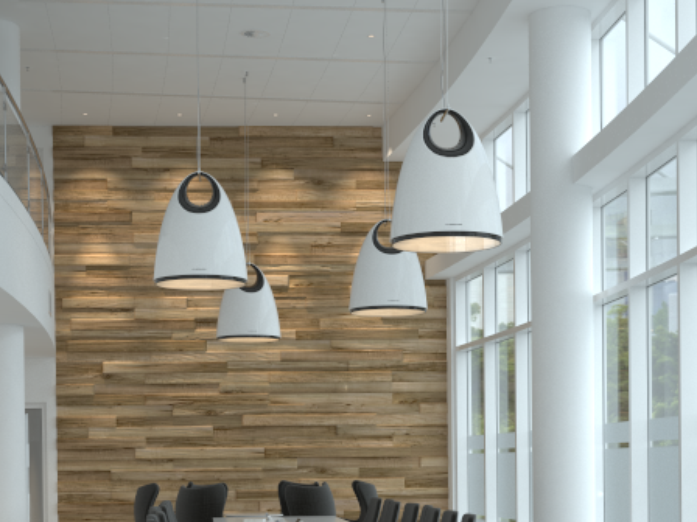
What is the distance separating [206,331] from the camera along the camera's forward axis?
21.7 m

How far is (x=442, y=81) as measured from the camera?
1855 cm

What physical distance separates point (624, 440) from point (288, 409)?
812cm

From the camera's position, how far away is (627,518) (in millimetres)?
14262

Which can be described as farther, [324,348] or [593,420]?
[324,348]

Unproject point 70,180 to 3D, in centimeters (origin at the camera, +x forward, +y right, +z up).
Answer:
(2193, -433, 122)

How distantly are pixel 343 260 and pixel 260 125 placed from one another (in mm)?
2462

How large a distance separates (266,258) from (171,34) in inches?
203

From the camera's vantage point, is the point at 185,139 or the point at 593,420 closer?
the point at 593,420

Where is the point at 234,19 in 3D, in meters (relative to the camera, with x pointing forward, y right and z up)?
(17.09, -1.37, 2.84)

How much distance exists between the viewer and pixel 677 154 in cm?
1253

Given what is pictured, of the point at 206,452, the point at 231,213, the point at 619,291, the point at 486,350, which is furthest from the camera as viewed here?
the point at 206,452

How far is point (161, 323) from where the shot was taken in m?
21.7

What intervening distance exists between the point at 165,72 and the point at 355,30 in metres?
3.07

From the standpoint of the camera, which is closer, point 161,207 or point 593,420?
point 593,420

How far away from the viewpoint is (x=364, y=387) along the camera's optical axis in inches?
857

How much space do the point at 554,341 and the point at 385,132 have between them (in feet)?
27.1

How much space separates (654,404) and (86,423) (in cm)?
1062

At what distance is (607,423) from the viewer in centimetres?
1512

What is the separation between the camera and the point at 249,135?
72.8ft

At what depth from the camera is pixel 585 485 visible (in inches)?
565

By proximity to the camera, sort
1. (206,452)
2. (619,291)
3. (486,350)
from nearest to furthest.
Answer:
(619,291) → (486,350) → (206,452)

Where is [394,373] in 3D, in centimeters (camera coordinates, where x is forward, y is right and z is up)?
(2182, 73, -178)
